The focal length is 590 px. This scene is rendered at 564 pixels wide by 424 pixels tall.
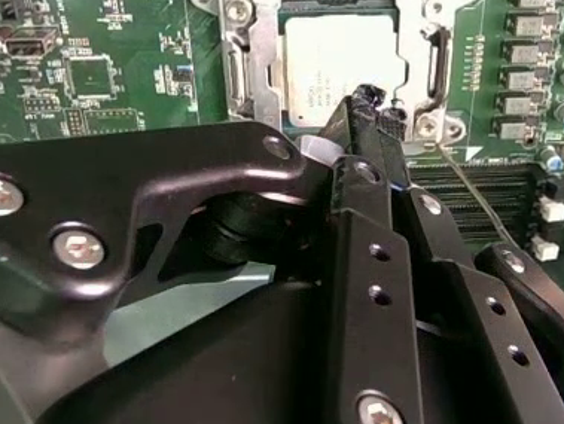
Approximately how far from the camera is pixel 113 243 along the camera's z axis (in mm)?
75

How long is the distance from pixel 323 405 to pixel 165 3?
17.4 cm

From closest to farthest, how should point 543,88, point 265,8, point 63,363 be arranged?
point 63,363 < point 265,8 < point 543,88

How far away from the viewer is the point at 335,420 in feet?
0.207

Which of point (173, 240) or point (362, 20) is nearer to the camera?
point (173, 240)

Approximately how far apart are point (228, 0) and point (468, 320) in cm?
14.8

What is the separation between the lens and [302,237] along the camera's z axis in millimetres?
114

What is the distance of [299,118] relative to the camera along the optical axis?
21.9 cm

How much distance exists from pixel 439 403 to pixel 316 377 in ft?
0.066

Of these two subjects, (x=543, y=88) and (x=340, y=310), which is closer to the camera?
(x=340, y=310)

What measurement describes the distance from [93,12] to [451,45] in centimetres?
12.8

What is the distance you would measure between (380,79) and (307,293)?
0.138m

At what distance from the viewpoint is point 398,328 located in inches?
3.13

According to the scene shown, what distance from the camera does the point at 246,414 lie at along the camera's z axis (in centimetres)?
6.8

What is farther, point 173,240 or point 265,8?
point 265,8

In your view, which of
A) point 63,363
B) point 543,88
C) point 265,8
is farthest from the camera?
point 543,88

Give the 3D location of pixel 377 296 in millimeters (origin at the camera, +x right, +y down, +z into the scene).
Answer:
(14, 12, 86)

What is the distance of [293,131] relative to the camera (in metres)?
0.226

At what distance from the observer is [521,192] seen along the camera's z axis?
24.0 cm

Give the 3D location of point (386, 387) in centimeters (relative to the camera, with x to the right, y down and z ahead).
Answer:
(1.2, 2.0, 6.9)

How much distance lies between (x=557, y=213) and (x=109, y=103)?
0.180m

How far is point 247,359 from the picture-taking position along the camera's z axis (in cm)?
7.4

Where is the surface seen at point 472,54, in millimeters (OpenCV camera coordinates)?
(71, -59, 211)
